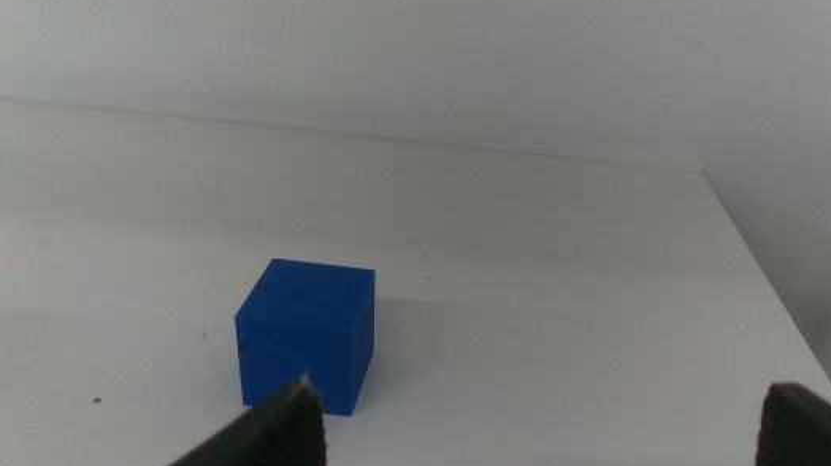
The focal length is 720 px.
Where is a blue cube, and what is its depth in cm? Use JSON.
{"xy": [305, 333], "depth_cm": 31.4}
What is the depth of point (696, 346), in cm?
43.0
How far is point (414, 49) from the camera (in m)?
0.614
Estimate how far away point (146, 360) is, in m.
0.356
